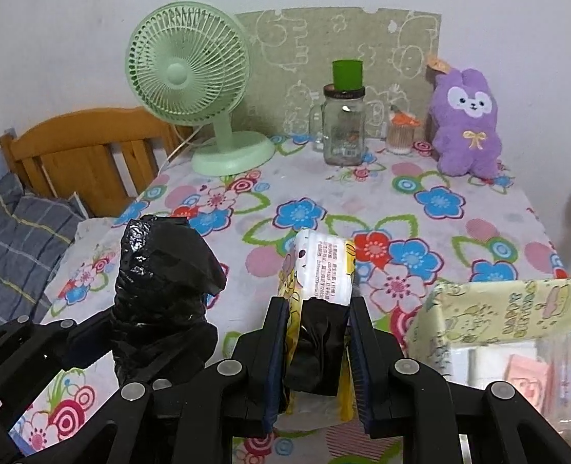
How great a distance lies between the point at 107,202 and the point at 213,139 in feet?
1.688

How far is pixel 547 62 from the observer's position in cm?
41.7

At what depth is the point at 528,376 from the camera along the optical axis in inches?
7.30

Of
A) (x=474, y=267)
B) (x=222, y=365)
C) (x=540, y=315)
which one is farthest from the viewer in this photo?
(x=474, y=267)

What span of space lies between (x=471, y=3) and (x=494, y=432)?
67.2 centimetres

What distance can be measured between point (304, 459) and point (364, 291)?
0.192 metres

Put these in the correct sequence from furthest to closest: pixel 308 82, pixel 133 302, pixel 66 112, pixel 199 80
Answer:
pixel 66 112
pixel 308 82
pixel 199 80
pixel 133 302

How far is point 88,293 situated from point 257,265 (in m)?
0.249

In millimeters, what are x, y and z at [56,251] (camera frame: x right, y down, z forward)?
(-677, 60, 751)

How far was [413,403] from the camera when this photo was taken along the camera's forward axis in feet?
0.206

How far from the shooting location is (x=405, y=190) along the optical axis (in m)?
0.481

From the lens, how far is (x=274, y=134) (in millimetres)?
698

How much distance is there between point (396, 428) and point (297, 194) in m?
0.450

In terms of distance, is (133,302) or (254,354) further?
(133,302)

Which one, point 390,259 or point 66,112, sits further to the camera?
point 66,112

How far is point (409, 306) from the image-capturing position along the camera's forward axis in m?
0.314

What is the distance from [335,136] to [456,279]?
31.1 centimetres

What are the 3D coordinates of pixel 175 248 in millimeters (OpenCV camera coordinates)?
(-44, 7, 122)

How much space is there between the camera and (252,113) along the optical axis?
0.677m

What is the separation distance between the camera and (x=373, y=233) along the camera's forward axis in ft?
1.347

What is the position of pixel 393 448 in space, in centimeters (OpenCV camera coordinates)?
(8.4, 18.0, 20.5)

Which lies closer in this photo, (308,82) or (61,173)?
(308,82)

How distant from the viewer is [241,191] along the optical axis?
526mm
